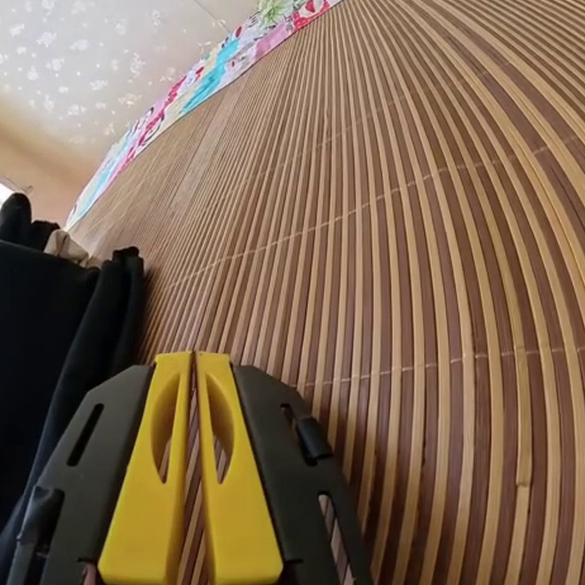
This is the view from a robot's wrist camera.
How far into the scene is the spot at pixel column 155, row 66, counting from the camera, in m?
It's about 1.420 meters away.
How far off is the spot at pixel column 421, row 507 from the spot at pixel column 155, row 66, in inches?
approx 72.4 inches
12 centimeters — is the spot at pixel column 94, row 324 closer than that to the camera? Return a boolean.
False
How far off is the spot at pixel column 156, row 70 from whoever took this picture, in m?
It's roughly 1.434 meters from the lens.
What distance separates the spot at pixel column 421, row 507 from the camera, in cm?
The spot at pixel column 421, row 507 sits about 11.9 centimeters away.
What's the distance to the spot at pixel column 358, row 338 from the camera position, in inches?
Close to 7.3 inches.
